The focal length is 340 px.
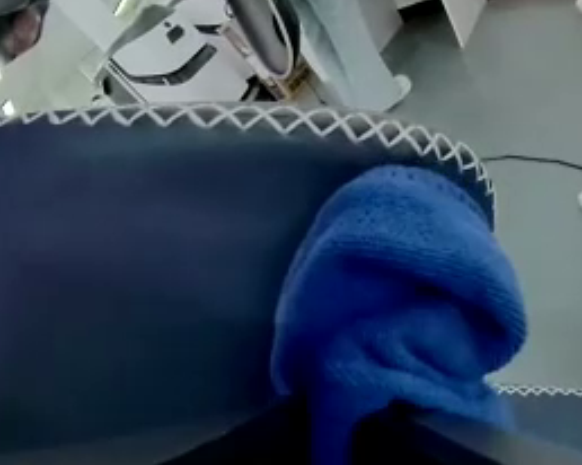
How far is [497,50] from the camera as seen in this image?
130.2 centimetres

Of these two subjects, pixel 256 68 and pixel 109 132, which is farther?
pixel 256 68

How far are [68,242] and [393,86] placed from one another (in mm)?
1716

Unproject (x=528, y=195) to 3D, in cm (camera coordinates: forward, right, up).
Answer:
(80.1, 65.0, 10.7)

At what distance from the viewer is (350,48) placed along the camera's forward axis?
1421mm

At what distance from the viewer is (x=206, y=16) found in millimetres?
2266

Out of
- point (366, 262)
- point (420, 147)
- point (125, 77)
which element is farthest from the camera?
point (125, 77)

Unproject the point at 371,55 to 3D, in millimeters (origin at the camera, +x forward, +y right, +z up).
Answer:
(1455, 355, 827)

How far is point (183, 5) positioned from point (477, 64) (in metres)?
2.046

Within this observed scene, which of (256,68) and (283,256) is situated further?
(256,68)

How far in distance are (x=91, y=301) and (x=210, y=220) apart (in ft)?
0.152

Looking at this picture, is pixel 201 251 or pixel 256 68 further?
pixel 256 68

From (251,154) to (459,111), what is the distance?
4.514 feet

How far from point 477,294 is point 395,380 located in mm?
35

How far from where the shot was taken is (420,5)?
6.587 ft

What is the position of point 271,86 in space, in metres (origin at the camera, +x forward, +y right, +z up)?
(2.454, -0.158, 1.083)

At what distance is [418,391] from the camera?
8.8cm

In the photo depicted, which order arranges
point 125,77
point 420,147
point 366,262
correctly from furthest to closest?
1. point 125,77
2. point 420,147
3. point 366,262

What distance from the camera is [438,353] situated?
0.091 metres

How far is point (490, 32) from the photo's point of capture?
1.423m

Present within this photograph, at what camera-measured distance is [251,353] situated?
122mm

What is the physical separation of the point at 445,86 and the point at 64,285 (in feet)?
5.357

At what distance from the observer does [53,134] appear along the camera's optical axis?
0.095m
